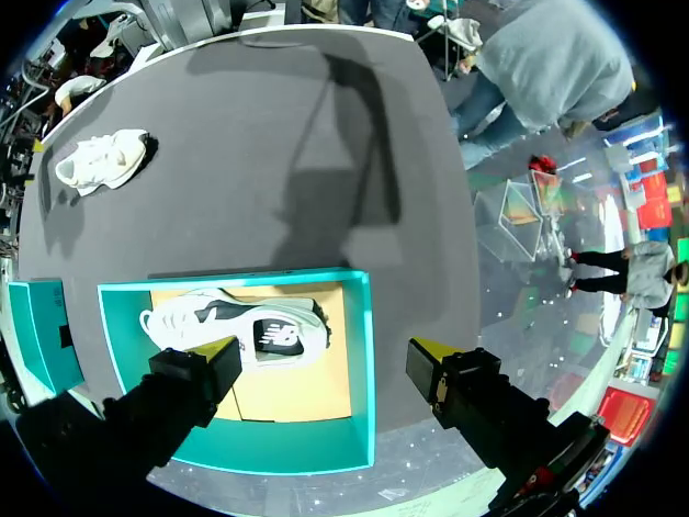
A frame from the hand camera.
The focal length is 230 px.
1. If I'm looking through this camera, how far away is the spot at (x=356, y=101) in inches?
15.2 inches.
2. I want to know how far the spot at (x=295, y=348) is from the camera. [inches]
12.0 inches.
3. Which is farther from the spot the photo was taken from, the spot at (x=453, y=130) or the spot at (x=343, y=419)?
The spot at (x=453, y=130).
4. What's the length of the vector from the spot at (x=343, y=419) to the spot at (x=453, y=130) in inches?
25.4 inches.
5. Measure the straight-line distance from the spot at (x=390, y=220) to the spot at (x=281, y=373). [inches]
12.7 inches.
6. Distance of the spot at (x=281, y=373) from the lens in inches?
13.8 inches.
7. If I drew a straight line from the spot at (x=356, y=101) to the spot at (x=295, y=348), how long would it be in inches?
18.0 inches.
